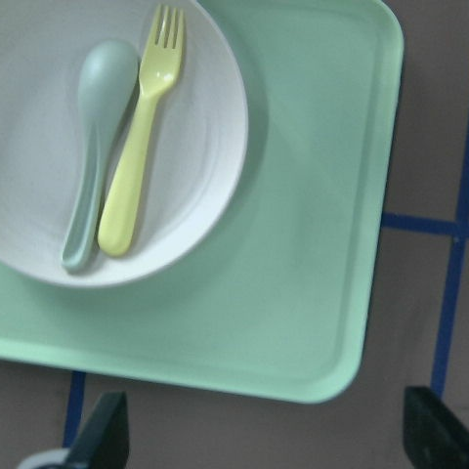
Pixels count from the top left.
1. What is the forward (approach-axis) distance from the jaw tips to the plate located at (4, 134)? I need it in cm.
15.1 cm.
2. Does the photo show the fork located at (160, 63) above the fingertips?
Yes.
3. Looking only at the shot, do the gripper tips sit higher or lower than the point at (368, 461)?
Higher.
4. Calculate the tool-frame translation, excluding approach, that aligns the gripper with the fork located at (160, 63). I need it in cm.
Left by 5.8 cm, up by 15.5 cm.
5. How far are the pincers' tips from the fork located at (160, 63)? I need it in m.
0.225 m.
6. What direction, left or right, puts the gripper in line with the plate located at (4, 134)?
Left.
